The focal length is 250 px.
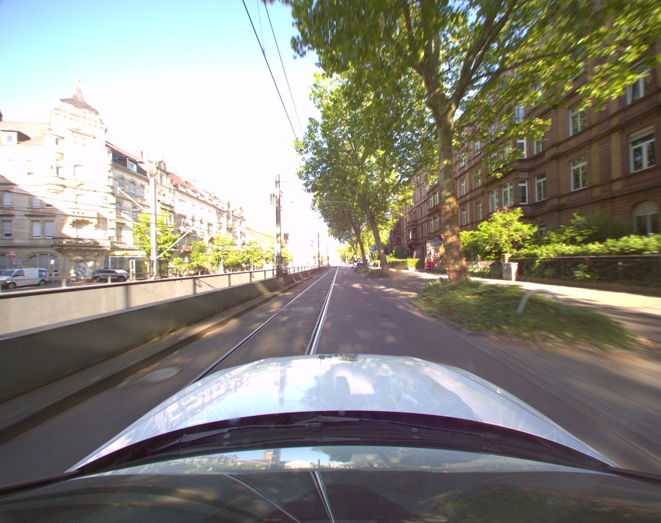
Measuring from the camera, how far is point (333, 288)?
14.8 meters

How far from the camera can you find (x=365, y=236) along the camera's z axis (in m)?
59.5

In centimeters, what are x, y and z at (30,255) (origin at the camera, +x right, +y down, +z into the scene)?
(-3516, -50, 2859)

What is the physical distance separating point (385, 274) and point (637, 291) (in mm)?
14775

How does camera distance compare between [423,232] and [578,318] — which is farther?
[423,232]

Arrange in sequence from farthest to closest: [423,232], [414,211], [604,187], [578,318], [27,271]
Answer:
[414,211] > [423,232] > [27,271] > [604,187] > [578,318]

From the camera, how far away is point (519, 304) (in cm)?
508

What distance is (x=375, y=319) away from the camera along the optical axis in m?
6.52

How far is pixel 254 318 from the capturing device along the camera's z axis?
271 inches

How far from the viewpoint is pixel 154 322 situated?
4.77 m

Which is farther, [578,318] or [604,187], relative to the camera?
[604,187]

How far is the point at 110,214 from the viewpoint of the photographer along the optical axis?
1250 inches

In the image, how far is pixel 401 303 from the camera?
9.14m

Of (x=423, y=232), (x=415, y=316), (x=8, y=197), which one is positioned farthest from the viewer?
(x=423, y=232)

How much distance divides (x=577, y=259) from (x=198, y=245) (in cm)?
5572

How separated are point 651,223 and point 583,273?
7534mm

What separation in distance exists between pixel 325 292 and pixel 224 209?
202 ft

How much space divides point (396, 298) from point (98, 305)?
547 inches

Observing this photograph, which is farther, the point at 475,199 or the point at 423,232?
the point at 423,232

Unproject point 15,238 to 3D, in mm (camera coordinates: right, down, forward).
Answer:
(-36459, -2381, 28179)

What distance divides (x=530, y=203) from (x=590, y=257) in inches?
480

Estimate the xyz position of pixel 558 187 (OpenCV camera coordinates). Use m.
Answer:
(16.19, -5.20, 17.96)

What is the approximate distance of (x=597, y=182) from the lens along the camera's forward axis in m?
15.4
